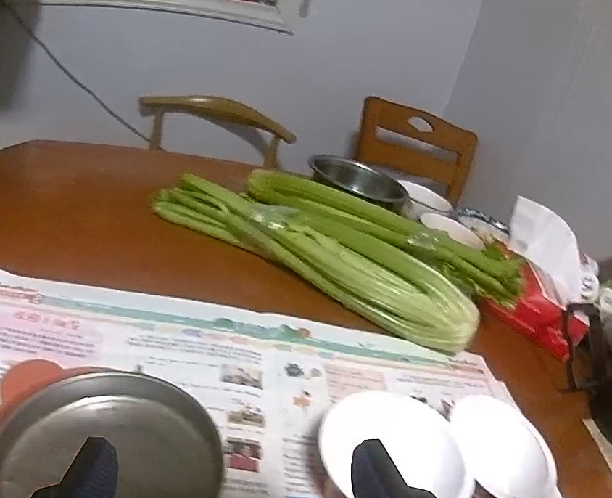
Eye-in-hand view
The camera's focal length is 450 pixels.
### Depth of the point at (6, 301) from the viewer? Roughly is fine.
329 mm

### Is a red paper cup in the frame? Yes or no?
no

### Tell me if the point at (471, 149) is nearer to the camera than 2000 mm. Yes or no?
yes

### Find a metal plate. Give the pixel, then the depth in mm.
(159, 481), 216 mm

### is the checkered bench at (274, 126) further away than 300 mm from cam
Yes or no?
no checkered bench in view

